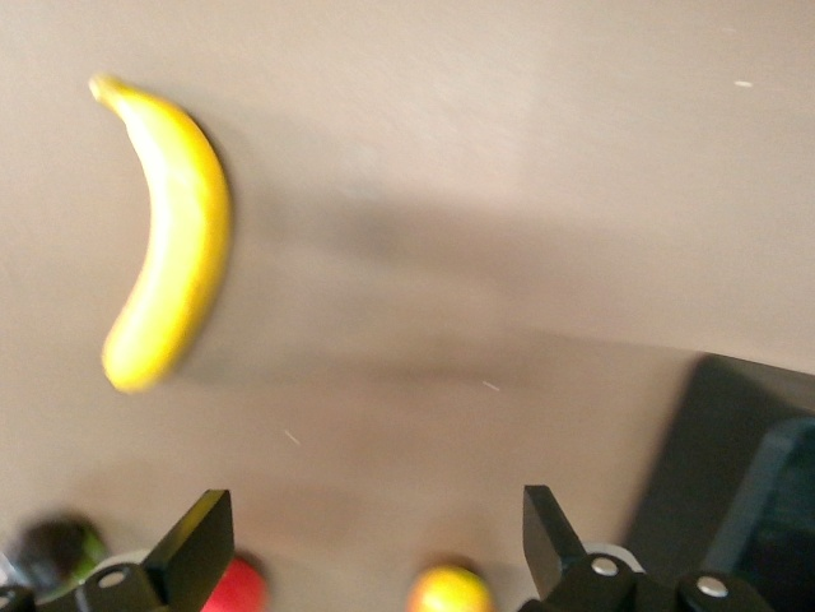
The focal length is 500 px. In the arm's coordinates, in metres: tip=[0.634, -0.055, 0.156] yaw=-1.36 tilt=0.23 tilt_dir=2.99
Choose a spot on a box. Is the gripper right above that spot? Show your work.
Box: pixel (739, 473)
Going straight down, the gripper lands at: (416, 329)
Offset right in the image ~ 0.167 m
Offset up in the image ~ -0.046 m
Image right, in the arm's axes = (cos(yaw), sin(yaw)) = (cos(-1.36), sin(-1.36)) = (0.209, -0.978)
Image up, in the arm's axes = (-sin(yaw), cos(yaw)) = (0.978, 0.209)
Move = offset right * image right + offset up * image up = 0.167 * (0.209, -0.978) + (-0.046) * (0.978, 0.209) = (-0.010, -0.173) m
Target = tip + move = (0.634, -0.055) + (-0.010, -0.173) = (0.624, -0.228) m
Distance to move = sqrt((-0.010)**2 + (-0.173)**2) = 0.173 m
Lined up (within 0.02 m)? 0.173 >= 0.02, so no
